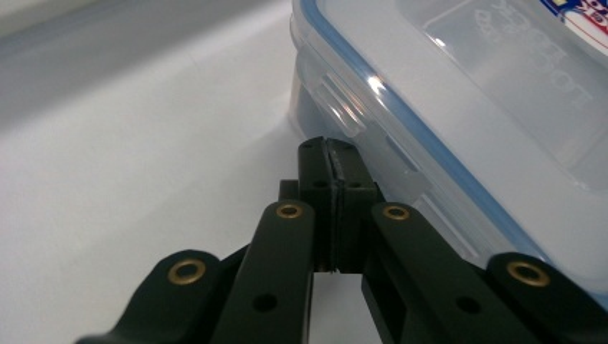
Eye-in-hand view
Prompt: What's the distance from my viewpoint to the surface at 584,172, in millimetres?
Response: about 166 millimetres

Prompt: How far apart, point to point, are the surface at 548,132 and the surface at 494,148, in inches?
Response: about 1.5 inches

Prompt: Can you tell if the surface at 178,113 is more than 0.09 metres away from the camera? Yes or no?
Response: yes

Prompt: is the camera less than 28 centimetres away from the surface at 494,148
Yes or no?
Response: yes

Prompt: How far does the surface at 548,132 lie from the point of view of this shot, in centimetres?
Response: about 17.3 centimetres

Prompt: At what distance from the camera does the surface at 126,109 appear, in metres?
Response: about 0.141 metres

